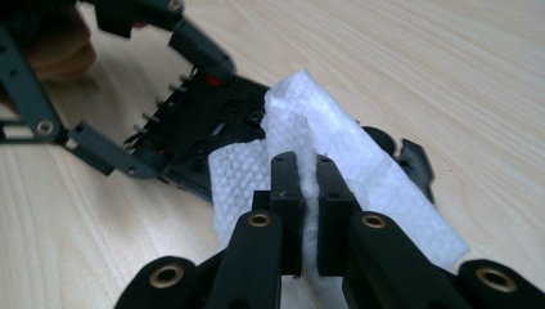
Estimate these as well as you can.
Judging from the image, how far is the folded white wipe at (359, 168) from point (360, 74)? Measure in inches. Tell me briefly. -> Roughly 4.9 in.
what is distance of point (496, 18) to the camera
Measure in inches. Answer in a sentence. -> It's roughly 9.0 in from the lens.
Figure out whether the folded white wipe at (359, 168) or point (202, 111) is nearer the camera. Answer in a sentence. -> That's the folded white wipe at (359, 168).
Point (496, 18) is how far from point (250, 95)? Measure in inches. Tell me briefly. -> Close to 9.1 in.
